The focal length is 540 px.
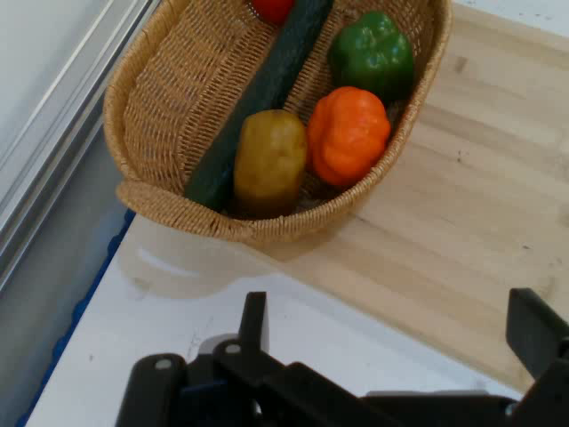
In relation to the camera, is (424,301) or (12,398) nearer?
(424,301)

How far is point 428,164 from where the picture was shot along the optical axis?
0.498 meters

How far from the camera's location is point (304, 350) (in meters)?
0.431

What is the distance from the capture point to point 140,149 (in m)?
0.497

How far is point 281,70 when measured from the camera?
0.498 metres

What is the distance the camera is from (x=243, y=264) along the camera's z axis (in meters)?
0.471

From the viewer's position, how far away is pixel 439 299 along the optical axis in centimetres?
44.0

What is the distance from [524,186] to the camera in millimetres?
479

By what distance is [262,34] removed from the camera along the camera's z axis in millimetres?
580

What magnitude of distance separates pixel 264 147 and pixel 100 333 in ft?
0.690

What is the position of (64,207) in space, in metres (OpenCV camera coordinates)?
(-0.274, -0.007, 0.675)

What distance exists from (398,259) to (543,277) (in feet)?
0.378

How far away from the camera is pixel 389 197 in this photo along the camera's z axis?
0.486 metres

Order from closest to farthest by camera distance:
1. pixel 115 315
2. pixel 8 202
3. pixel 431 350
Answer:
1. pixel 431 350
2. pixel 115 315
3. pixel 8 202

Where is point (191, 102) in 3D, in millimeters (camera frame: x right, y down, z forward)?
(-94, -112, 544)

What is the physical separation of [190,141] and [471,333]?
306 mm

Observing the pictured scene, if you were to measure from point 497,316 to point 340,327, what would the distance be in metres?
0.124

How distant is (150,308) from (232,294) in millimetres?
71

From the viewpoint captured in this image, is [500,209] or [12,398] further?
[12,398]

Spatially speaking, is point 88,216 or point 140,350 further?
point 88,216

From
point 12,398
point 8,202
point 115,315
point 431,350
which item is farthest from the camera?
point 12,398

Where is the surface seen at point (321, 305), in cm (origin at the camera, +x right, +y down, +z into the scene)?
(3.0, 7.7, 44.7)

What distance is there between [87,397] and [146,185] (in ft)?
0.600
